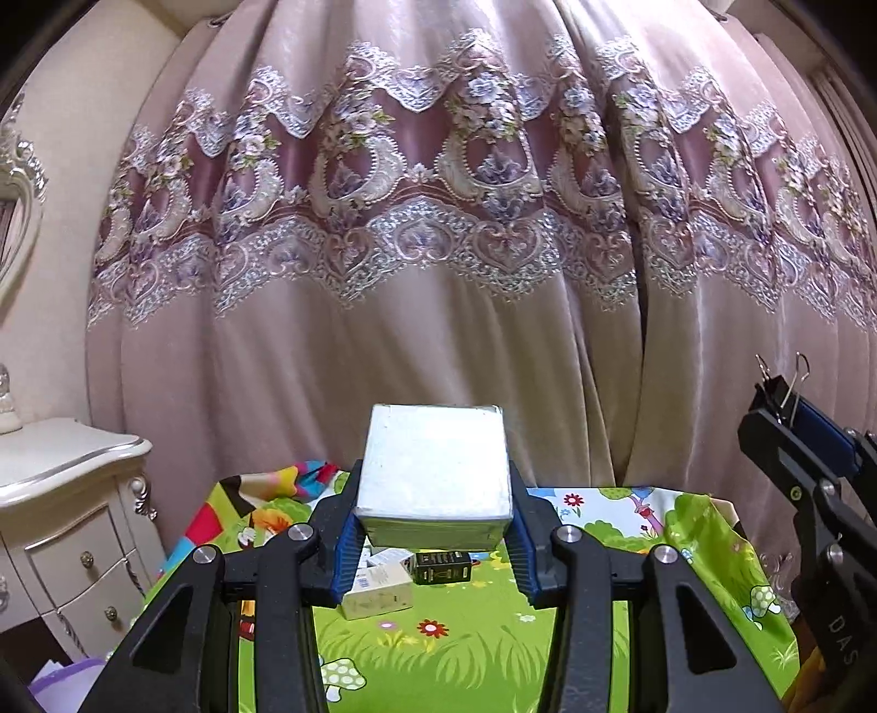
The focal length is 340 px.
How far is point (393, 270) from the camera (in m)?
0.587
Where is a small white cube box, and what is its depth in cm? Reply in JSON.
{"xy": [433, 481], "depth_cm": 9.3}
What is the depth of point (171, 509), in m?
0.556
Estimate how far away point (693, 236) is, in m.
0.501
